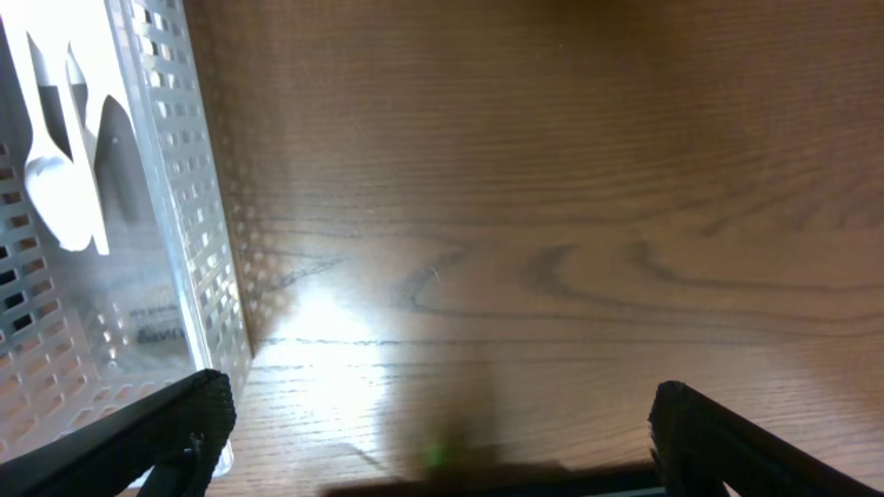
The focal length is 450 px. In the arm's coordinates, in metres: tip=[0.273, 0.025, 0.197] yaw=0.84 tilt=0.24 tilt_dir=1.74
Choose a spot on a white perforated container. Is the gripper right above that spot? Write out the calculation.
White perforated container: pixel (120, 319)
Going straight down, the gripper lands at: (391, 224)
Gap right in the image ≈ -0.178 m
Gap up in the image ≈ -0.059 m
Image right, in the arm's axes = (cos(yaw), sin(yaw)) = (cos(0.84), sin(0.84)) = (0.667, 0.745)
Image up, in the arm's axes = (-sin(yaw), cos(yaw)) = (-0.745, 0.667)
Move = gap right · image right + gap up · image up = -0.178 · (0.667, 0.745) + (-0.059) · (-0.745, 0.667) = (-0.075, -0.172) m
Target = tip + move = (0.273, 0.025) + (-0.075, -0.172) = (0.198, -0.147) m
Length of the move = √((-0.075)² + (-0.172)²) = 0.188 m
Lined up (within 0.02 m)? 0.188 ≥ 0.02, so no
